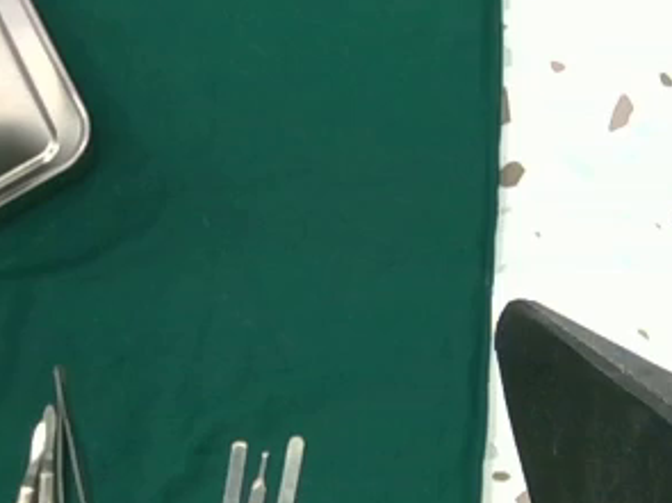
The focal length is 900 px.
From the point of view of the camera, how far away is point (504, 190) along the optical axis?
1.925 ft

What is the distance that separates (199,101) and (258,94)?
41 mm

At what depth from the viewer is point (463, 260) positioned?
577 mm

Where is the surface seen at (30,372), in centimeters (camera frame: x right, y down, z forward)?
(-20.3, 8.0, 58.2)

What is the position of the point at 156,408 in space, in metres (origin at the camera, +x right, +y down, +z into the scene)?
(-0.116, 0.101, 0.573)

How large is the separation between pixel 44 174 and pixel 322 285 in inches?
7.82

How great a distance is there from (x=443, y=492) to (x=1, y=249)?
33.2 cm

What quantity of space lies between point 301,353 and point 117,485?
0.144 meters

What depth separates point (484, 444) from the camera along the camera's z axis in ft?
1.822

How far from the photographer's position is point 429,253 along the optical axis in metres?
0.579

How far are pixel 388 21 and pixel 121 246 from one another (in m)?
0.237

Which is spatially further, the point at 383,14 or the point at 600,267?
the point at 383,14

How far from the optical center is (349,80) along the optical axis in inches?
23.81

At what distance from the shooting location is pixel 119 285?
589mm

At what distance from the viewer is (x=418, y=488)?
55.4 centimetres

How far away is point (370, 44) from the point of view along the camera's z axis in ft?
1.995

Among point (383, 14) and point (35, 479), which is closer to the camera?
point (35, 479)

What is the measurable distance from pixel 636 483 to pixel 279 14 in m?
0.554

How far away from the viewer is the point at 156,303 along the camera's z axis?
0.586 metres

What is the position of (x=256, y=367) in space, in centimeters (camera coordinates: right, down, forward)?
(-5.2, 7.4, 57.4)
